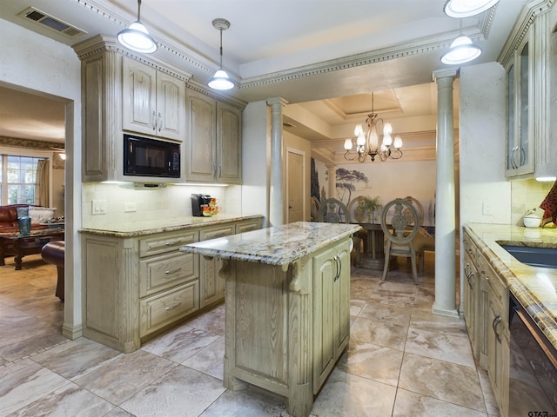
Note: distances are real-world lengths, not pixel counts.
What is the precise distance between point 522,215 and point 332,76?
7.16 ft

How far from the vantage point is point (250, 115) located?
4062mm

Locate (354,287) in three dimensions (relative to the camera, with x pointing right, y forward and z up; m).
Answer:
(0.96, 3.80, -1.01)

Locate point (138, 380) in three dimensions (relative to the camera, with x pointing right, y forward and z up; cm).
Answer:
(-90, 194, -111)

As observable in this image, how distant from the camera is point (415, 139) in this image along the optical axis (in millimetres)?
6184

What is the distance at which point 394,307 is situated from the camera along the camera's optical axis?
125 inches

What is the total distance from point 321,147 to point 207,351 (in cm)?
542

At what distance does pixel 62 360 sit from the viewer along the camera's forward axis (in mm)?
2172

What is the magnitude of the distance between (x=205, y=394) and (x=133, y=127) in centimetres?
213

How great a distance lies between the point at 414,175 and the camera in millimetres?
6352

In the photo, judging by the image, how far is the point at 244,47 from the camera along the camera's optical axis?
3.04m

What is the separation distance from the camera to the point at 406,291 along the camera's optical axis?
3.67 metres

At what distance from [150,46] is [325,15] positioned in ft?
4.81

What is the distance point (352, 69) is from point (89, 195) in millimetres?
2679

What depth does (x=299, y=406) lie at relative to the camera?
159cm

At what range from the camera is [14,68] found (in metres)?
2.13

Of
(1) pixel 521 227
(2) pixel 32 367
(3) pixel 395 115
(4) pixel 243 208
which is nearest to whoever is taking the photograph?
(2) pixel 32 367

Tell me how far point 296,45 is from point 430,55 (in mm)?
1254

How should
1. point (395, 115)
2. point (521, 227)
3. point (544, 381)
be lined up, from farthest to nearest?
point (395, 115) > point (521, 227) > point (544, 381)

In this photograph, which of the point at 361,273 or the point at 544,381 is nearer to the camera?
the point at 544,381

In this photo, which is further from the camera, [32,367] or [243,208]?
[243,208]

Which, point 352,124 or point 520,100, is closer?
point 520,100

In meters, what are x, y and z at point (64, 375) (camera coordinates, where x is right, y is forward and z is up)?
(-1.42, 1.99, -1.11)
